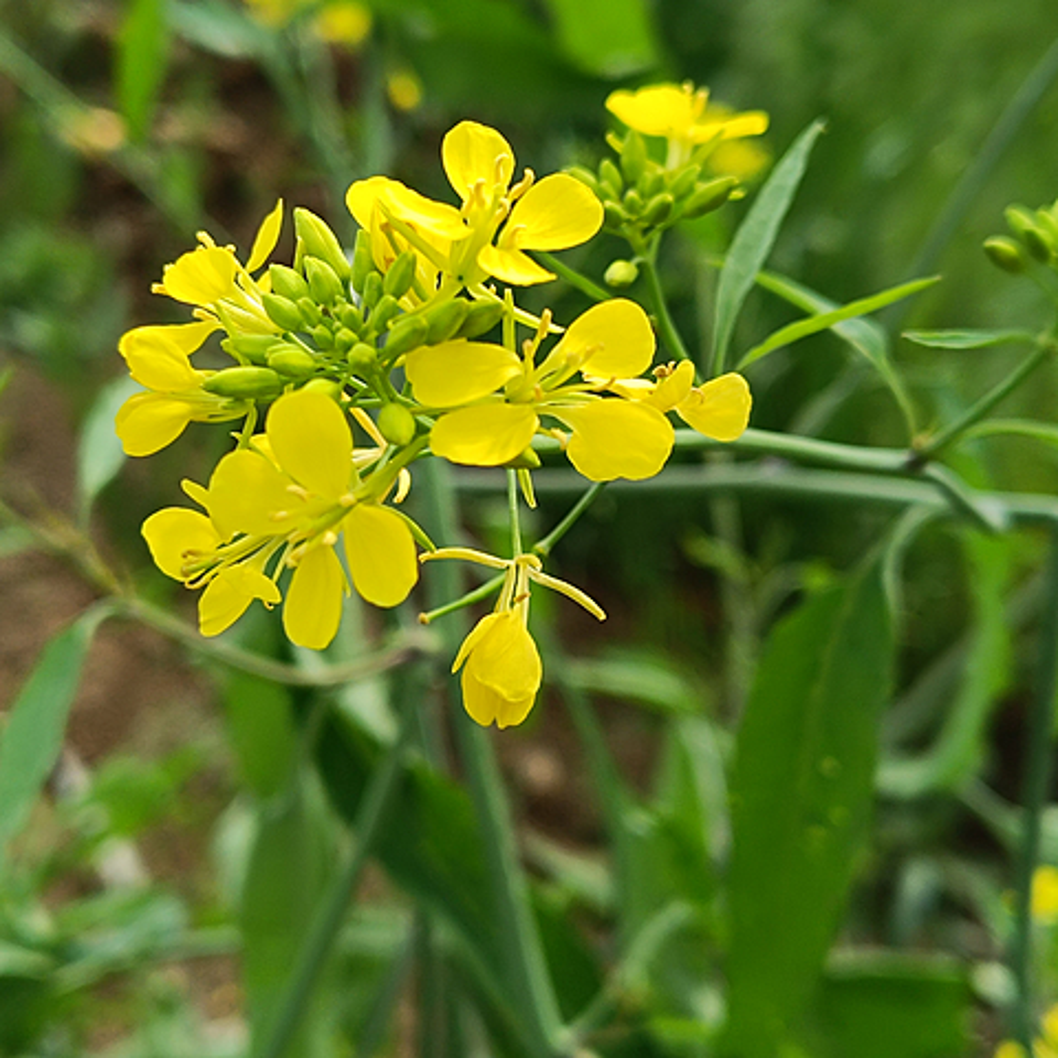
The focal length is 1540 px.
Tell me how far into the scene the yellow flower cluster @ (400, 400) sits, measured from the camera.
about 4.3 in
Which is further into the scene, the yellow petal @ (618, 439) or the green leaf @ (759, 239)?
the green leaf
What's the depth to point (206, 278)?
about 4.6 in
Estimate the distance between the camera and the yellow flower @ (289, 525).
about 4.3 in
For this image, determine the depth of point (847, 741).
about 6.3 in
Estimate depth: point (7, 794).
about 5.8 in
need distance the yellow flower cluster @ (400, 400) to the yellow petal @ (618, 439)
about 0.7 in
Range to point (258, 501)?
about 4.2 in
